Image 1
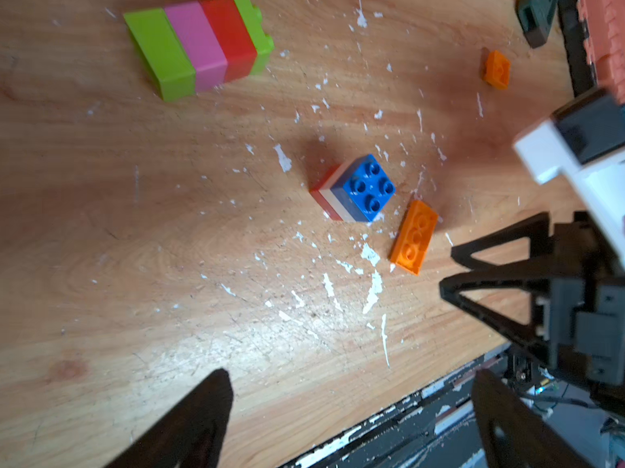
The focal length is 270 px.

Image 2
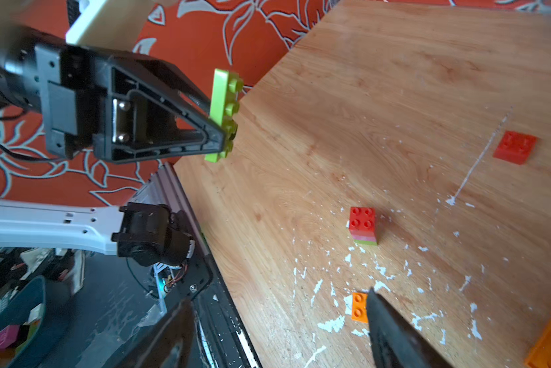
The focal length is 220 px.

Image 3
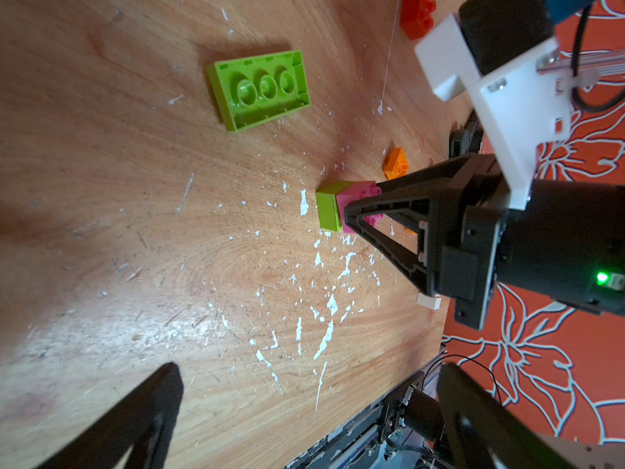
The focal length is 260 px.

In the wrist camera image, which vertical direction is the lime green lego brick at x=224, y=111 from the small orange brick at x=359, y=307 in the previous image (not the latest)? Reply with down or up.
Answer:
up
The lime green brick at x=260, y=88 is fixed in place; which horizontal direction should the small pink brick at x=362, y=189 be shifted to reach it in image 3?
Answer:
left
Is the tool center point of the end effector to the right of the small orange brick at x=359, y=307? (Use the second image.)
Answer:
no
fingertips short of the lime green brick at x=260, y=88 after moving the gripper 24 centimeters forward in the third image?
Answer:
no
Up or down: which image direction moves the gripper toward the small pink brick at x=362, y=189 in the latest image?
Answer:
up
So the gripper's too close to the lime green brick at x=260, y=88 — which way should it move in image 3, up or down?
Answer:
down
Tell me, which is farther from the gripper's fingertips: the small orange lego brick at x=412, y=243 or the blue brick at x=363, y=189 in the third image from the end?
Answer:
the small orange lego brick
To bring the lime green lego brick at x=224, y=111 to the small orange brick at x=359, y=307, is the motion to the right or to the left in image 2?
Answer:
right
